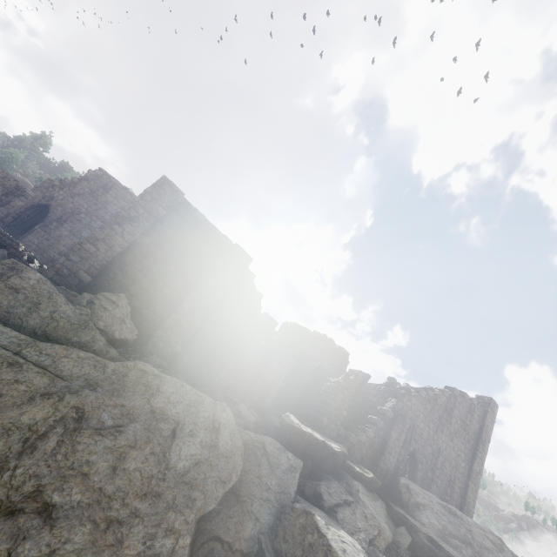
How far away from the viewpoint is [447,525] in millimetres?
14609

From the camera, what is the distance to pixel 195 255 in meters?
13.8

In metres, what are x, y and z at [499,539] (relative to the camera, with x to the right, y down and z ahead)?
(11.81, 13.96, 14.91)

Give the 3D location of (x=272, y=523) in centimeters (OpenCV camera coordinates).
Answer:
(-17, 717, 816)

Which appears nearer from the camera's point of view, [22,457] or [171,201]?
[22,457]

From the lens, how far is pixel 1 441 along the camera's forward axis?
6.02 m

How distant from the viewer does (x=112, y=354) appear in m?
9.00

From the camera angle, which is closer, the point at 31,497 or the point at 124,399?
the point at 31,497

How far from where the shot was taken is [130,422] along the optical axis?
7402 millimetres

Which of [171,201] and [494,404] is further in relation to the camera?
[494,404]

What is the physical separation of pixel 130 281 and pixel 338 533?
1177 centimetres

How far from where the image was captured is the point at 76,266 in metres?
11.2

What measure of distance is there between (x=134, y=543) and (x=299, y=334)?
10916 millimetres

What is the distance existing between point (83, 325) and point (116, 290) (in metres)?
3.21

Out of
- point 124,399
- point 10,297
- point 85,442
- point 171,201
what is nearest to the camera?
point 85,442

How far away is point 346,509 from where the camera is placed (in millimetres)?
9914

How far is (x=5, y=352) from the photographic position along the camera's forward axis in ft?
23.2

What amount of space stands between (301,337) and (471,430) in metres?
18.0

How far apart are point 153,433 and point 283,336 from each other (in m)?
8.77

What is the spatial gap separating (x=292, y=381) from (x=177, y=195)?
48.7ft

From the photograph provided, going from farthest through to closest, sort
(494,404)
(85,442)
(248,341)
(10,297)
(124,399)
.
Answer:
(494,404), (248,341), (10,297), (124,399), (85,442)

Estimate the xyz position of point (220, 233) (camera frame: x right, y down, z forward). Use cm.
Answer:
(-305, -236, 1467)

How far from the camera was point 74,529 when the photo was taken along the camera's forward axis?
18.9 feet
